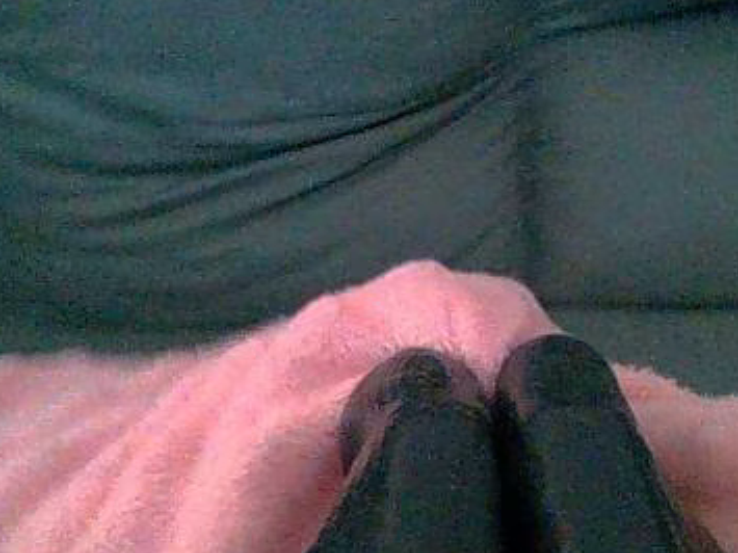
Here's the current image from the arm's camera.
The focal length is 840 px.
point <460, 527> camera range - 6.1 cm
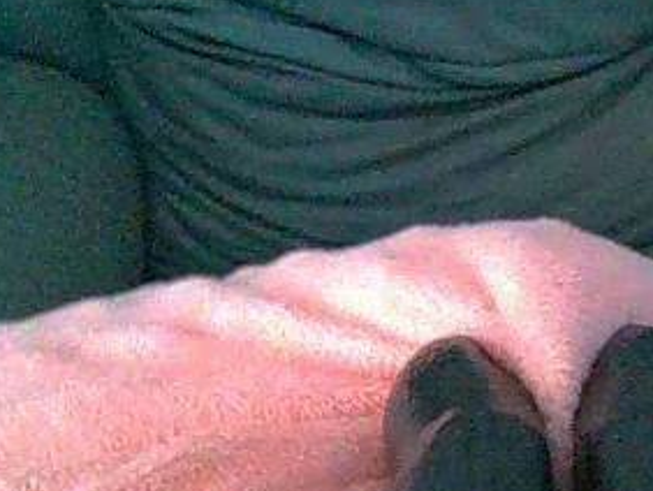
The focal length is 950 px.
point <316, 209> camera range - 73.4 cm
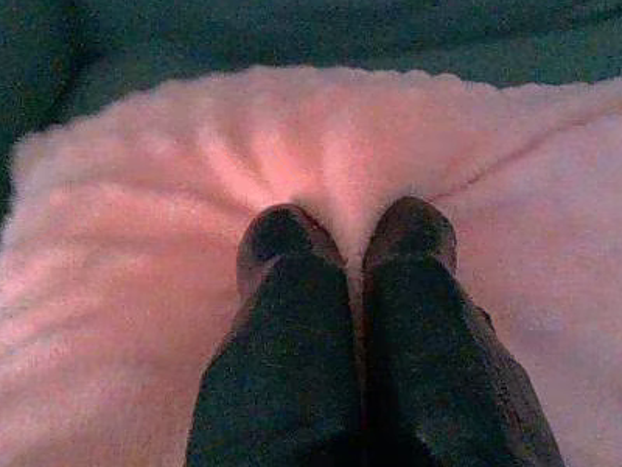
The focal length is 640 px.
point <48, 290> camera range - 11.0 cm
